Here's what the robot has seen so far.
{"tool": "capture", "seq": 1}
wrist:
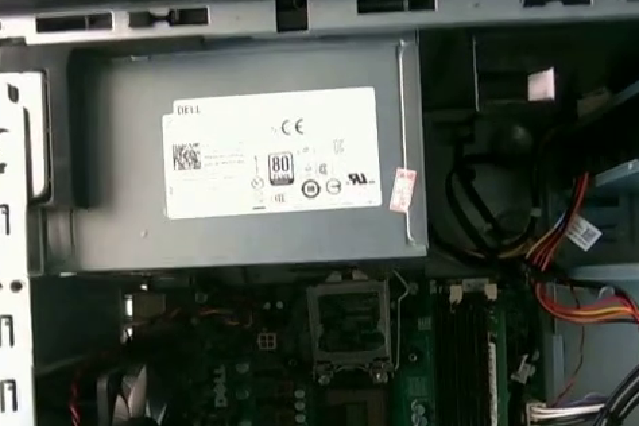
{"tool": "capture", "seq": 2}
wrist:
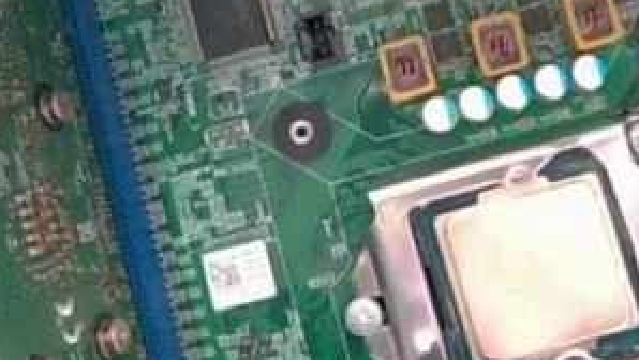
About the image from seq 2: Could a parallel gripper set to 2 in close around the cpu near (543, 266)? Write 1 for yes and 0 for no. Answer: 1
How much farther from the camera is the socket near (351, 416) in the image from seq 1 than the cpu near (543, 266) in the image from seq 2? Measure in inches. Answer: 6.8 in
